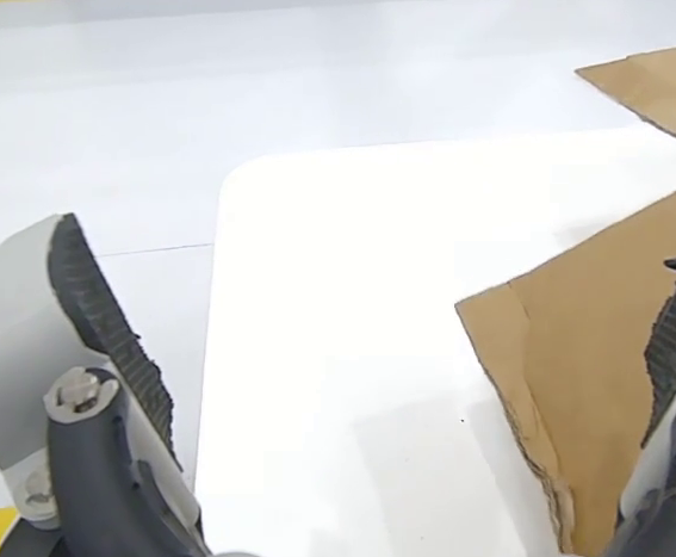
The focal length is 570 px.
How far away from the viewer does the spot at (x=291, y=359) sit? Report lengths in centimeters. The depth is 36 centimeters.
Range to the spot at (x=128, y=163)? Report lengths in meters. The depth is 1.68 meters.
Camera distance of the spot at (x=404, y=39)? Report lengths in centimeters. Depth: 212 centimeters.
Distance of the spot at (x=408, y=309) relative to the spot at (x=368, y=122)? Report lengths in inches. They're about 58 inches apart.
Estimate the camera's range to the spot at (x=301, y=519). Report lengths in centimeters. 29 centimeters.
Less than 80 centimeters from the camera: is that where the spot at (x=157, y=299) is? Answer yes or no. No.
